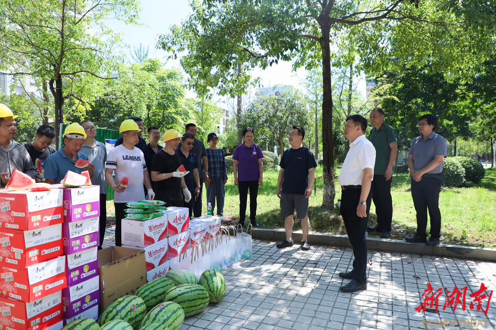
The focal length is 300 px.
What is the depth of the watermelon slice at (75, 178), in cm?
304.7
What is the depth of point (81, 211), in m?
3.018
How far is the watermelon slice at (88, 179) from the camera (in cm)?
327.3
